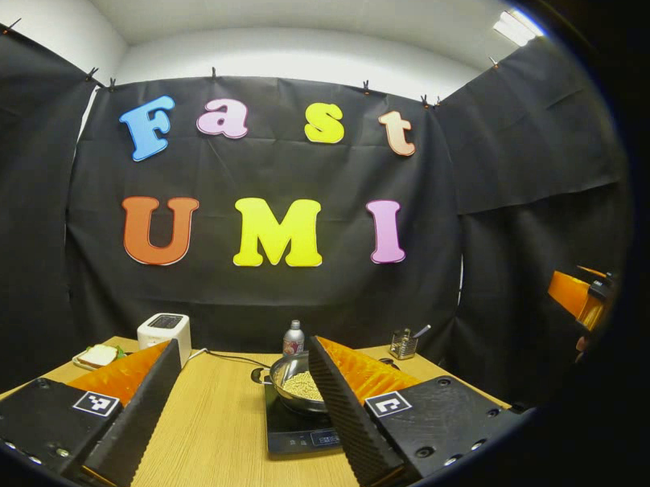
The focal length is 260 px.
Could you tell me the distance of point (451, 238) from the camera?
3.667ft

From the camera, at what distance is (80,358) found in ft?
1.19

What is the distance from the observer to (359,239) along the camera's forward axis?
1013 millimetres

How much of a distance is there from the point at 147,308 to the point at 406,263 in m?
1.05

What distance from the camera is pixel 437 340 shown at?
1.04 metres

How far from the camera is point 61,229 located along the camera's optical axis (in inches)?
22.38

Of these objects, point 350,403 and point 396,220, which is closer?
point 350,403

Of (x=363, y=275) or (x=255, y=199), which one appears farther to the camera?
(x=363, y=275)

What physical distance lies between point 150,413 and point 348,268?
3.093 feet

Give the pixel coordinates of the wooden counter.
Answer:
(213,436)

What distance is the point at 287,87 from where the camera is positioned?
3.228 ft

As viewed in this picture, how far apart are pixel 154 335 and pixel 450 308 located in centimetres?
116.4

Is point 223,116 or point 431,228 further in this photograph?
point 431,228

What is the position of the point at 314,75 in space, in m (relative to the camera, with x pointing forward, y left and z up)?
(1.076, -0.019, 0.975)

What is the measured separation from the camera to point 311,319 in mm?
944

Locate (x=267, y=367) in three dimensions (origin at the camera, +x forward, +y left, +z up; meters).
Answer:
(0.665, 0.143, -0.418)

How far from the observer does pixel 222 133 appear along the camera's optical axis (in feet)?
2.84

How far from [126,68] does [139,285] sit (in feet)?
4.47
